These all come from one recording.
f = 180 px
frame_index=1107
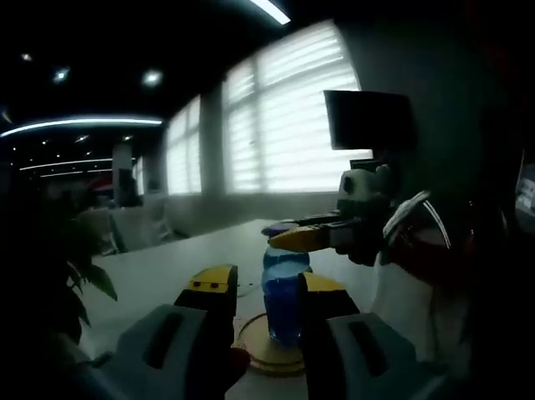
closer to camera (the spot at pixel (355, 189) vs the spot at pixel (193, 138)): the spot at pixel (355, 189)
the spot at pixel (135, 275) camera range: 42.7 cm
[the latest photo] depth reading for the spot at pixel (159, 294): 35.1 cm
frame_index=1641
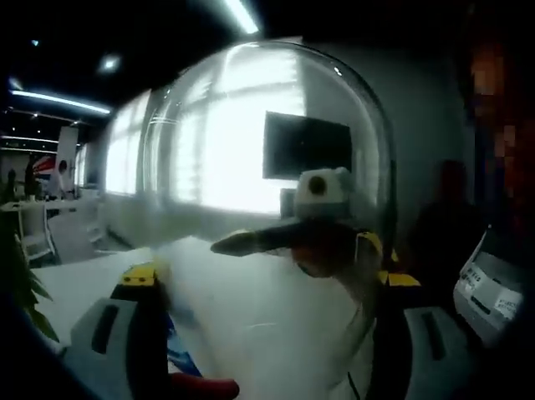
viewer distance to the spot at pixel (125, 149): 216.1 cm
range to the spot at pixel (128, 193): 211.9 cm
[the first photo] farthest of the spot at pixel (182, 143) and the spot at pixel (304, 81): the spot at pixel (182, 143)
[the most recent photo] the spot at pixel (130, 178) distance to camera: 209.8 cm
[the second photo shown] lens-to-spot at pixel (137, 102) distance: 211.1 cm
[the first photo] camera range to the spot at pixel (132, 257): 56.4 cm
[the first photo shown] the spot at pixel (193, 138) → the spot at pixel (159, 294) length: 284.0 cm
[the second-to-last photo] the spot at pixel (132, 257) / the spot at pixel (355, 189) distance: 85.7 cm
